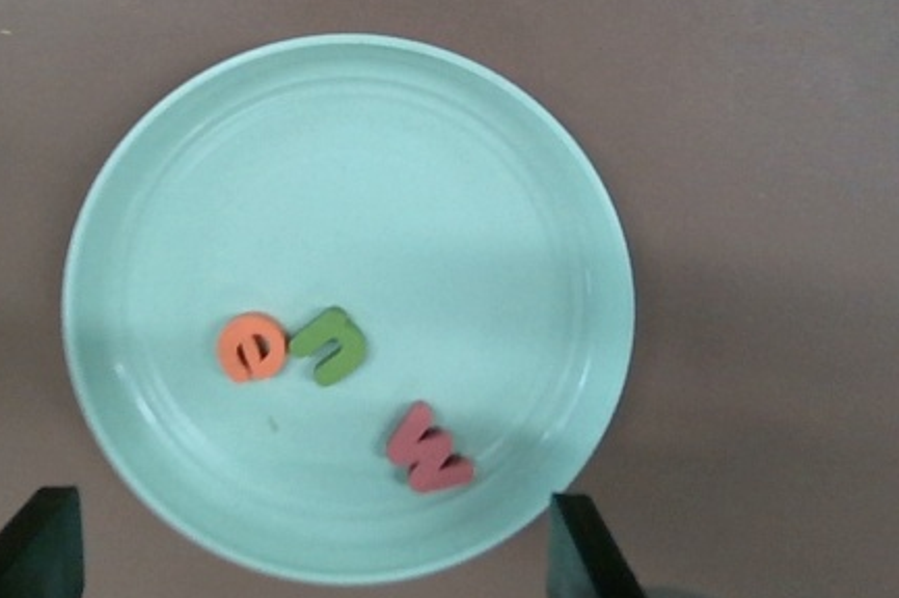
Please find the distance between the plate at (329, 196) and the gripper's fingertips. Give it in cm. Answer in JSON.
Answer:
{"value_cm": 14.4}
